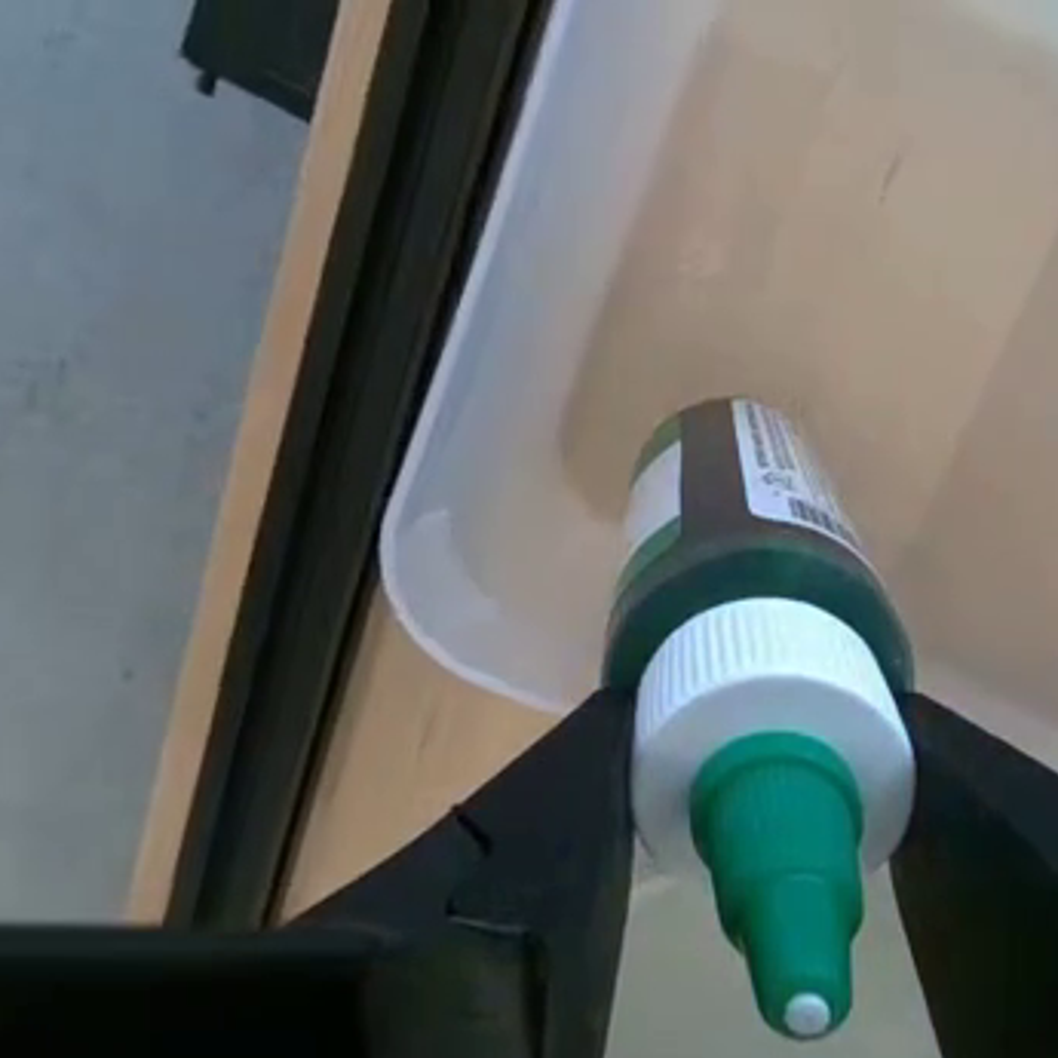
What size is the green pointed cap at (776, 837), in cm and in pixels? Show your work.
Physical size ≈ 2.3 cm
Endpoints: (773, 733), (782, 1031)
Apparent size = √((782 - 773)² + (1031 - 733)²) = 298 px
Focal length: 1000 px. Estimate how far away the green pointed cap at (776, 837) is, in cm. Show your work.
Depth = focal length × physical size / apparent size = 1000 × 2.3 / 298 = 7.7 cm
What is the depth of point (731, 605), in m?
0.092
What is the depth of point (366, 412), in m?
0.184
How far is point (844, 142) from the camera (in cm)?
17.4
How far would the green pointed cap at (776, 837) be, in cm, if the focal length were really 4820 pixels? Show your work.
Depth = focal length × physical size / apparent size = 4820 × 2.3 / 298 = 37.2 cm
